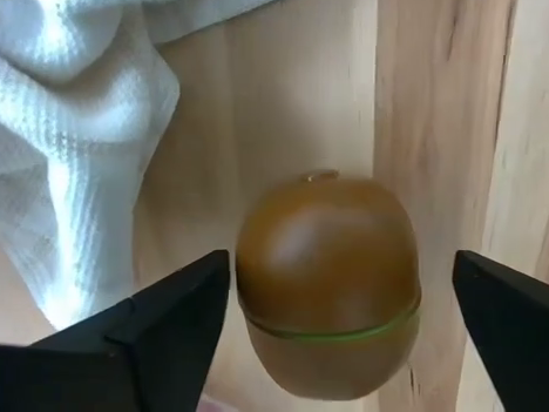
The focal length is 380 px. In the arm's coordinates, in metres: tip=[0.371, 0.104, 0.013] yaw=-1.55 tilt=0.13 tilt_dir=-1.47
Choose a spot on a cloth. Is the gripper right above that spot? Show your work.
Cloth: at (59, 89)
Going straight down, the gripper lands at: (350, 270)
Offset right in the picture ≈ -0.064 m
Offset up in the picture ≈ 0.050 m
Picture right, in the arm's axes = (cos(yaw), sin(yaw)) = (cos(-1.55), sin(-1.55)) = (0.021, -1.000)
Picture up, in the arm's axes = (-sin(yaw), cos(yaw)) = (1.000, 0.021)
Move = offset right × picture right + offset up × picture up = -0.064 × (0.021, -1.000) + 0.050 × (1.000, 0.021) = (0.049, 0.065) m
Target = tip + move = (0.371, 0.104) + (0.049, 0.065) = (0.420, 0.169) m
Distance to move = √(0.049² + 0.065²) = 0.081 m
Lined up (within 0.02 m)? 0.081 ≥ 0.02, so no
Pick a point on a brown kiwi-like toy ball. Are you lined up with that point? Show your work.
Brown kiwi-like toy ball: at (327, 251)
Going straight down, the gripper lands at: (350, 270)
Offset right in the picture ≈ -0.009 m
Offset up in the picture ≈ 0.012 m
Picture right, in the arm's axes = (cos(yaw), sin(yaw)) = (cos(-1.55), sin(-1.55)) = (0.021, -1.000)
Picture up, in the arm's axes = (-sin(yaw), cos(yaw)) = (1.000, 0.021)
Move = offset right × picture right + offset up × picture up = -0.009 × (0.021, -1.000) + 0.012 × (1.000, 0.021) = (0.012, 0.009) m
Target = tip + move = (0.371, 0.104) + (0.012, 0.009) = (0.383, 0.113) m
Distance to move = √(0.012² + 0.009²) = 0.015 m
Lined up (within 0.02 m)? 0.015 < 0.02, so yes
